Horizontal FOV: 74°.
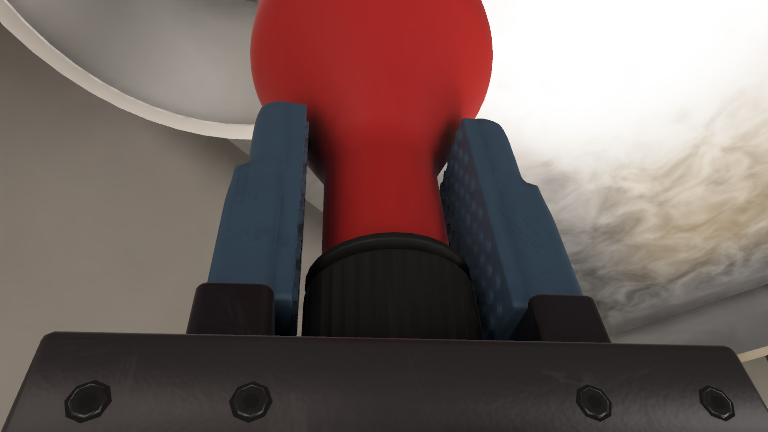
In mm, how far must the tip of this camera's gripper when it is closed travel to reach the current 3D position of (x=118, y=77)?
289

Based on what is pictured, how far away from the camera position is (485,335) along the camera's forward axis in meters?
0.10

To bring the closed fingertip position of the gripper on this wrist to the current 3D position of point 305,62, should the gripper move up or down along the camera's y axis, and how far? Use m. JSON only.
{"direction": "up", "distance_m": 0.024}

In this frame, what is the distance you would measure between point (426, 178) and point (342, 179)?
0.02m

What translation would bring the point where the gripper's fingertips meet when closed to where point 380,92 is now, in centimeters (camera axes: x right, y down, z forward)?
(0.1, -1.6, -1.8)

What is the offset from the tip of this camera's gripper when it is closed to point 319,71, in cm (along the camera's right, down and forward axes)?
(-1.3, -2.2, -1.3)

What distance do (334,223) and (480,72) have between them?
0.06 metres

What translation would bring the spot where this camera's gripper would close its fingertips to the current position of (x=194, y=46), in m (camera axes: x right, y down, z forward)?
(-0.147, -0.122, 0.274)

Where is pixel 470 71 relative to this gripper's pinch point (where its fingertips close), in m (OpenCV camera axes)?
(0.024, -0.025, -0.001)

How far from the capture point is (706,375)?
0.07m

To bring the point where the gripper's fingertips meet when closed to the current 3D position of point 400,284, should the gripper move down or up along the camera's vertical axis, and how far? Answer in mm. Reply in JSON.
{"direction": "down", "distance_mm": 22}

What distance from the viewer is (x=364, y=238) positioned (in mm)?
88

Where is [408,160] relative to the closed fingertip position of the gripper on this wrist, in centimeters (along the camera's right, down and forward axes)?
(0.7, 0.0, -2.4)

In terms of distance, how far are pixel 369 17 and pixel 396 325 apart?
7.4 cm

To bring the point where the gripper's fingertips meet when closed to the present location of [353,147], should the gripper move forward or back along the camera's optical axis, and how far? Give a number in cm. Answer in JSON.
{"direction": "back", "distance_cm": 2.1}

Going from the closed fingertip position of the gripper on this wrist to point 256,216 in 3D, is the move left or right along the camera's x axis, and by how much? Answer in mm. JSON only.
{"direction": "left", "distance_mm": 20}

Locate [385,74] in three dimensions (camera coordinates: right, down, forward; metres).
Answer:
(0.000, -0.031, 0.114)

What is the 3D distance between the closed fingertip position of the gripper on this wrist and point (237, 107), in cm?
27.8

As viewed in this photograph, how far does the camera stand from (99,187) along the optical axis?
1.852ft

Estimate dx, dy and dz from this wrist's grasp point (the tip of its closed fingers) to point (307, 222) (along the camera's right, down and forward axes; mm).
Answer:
(-127, 22, 741)
